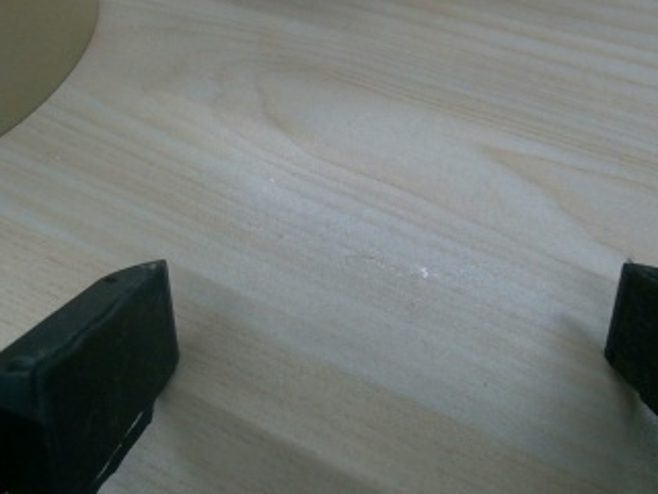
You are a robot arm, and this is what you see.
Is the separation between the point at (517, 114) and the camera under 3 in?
No

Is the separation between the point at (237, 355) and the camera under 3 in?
No

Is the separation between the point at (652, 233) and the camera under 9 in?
Yes

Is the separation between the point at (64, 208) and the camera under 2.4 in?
No

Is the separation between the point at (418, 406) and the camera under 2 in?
No

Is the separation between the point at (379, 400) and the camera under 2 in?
No

